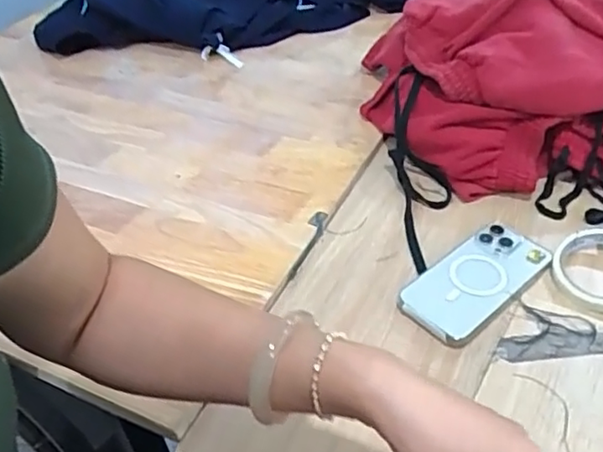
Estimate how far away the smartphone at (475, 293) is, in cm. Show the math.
Opposite edges: (423, 328), (522, 235)
True size across the line of sight ≈ 13.4 cm
Apparent size = √((522 − 423)² + (328 − 235)²) = 136 px
Focal length ≈ 610 px
Depth = focal length × true size / apparent size = 610 × 13.4 / 136 = 60.1 cm
